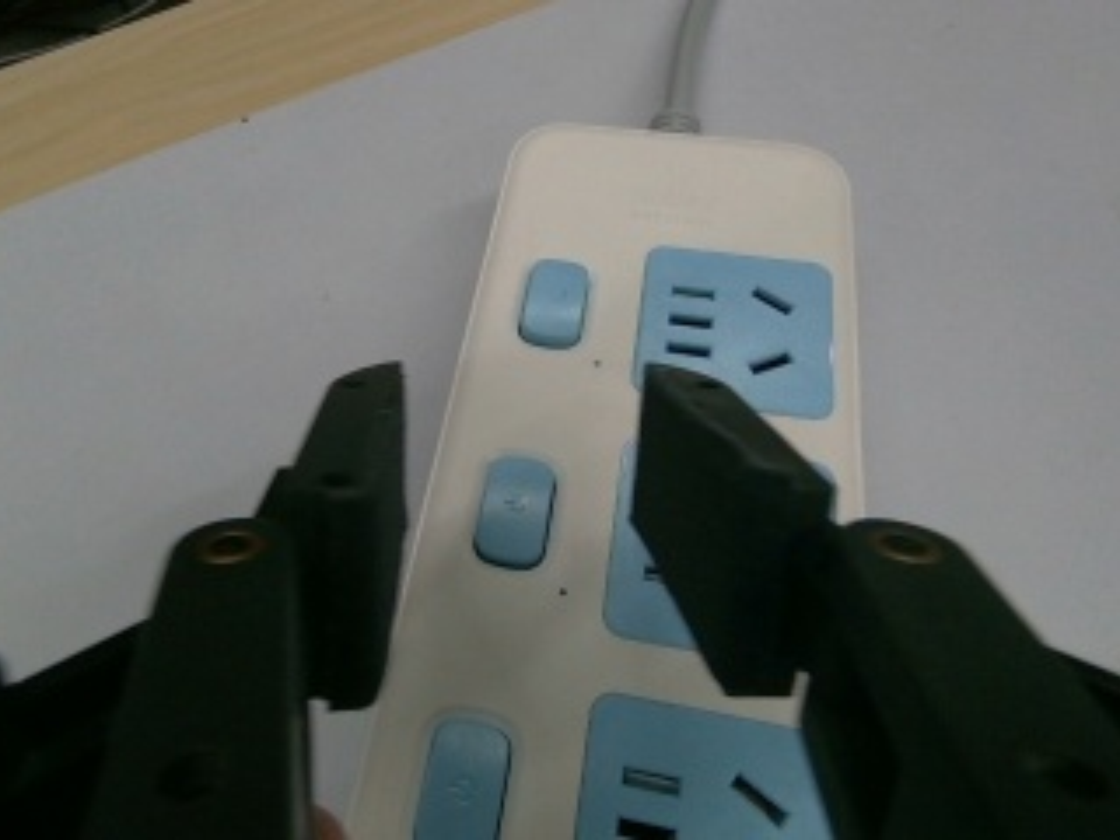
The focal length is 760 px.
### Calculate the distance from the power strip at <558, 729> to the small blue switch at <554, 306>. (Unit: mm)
Approx. 74 millimetres

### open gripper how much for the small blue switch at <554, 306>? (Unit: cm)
Approx. 1.0 centimetres

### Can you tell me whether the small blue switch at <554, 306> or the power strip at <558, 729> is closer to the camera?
The power strip

